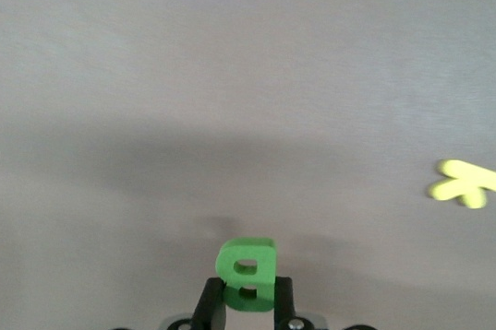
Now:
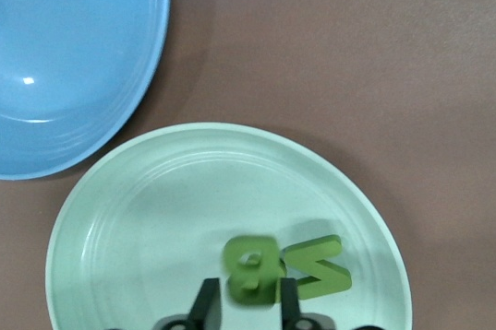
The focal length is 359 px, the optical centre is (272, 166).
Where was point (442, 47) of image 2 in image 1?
[10, 131]
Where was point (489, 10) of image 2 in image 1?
[50, 116]
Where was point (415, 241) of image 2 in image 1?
out of view
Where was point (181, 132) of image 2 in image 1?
out of view
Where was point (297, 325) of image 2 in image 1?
on the gripper
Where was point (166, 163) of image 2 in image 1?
out of view
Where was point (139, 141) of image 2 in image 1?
out of view
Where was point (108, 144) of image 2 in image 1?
out of view
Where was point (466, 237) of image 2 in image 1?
out of view
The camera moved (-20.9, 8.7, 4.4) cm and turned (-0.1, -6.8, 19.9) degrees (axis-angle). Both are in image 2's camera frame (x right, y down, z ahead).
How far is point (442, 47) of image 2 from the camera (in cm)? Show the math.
Same point in image 1: (10, 131)
Lens distortion: small
With the camera's turn undone = (10, 131) rotated by (0.1, 6.8, -19.9) degrees = (73, 211)
Parallax in x = 73 - 442 = -369 px
Pixels from centre = 73 - 272 = -199 px
Depth = (focal length * move right - pixels from centre * move ahead) / parallax = (359 * (-20.9) - (-199) * 4.4) / (-369) = (-7503.1 - (-875.6)) / (-369) = -6627.5 / (-369) = 18.0 cm
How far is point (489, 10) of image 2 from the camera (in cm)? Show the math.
Same point in image 1: (50, 116)
Lens distortion: small
With the camera's turn undone = (50, 116) rotated by (0.1, 6.8, -19.9) degrees = (101, 185)
Parallax in x = 101 - 489 = -388 px
Pixels from centre = 101 - 272 = -171 px
Depth = (focal length * move right - pixels from centre * move ahead) / parallax = (359 * (-20.9) - (-171) * 4.4) / (-388) = (-7503.1 - (-752.4)) / (-388) = -6750.7 / (-388) = 17.4 cm
